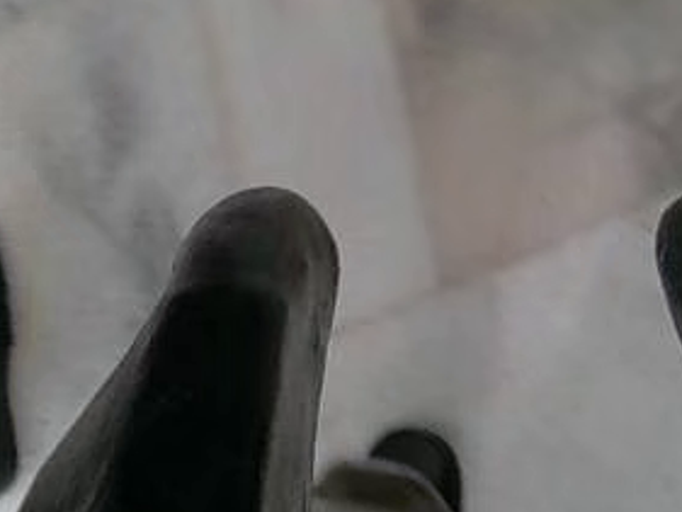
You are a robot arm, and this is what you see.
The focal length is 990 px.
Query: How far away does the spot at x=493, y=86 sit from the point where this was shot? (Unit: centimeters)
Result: approx. 62.7 cm
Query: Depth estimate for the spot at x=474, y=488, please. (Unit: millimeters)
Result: approx. 624 mm
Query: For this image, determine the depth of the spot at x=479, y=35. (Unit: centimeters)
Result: approx. 62.9 cm
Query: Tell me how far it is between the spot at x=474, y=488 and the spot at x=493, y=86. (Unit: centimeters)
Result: approx. 25.7 cm
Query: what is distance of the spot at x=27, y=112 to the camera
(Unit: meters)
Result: approx. 0.662 m
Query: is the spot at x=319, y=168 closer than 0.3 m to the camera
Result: no
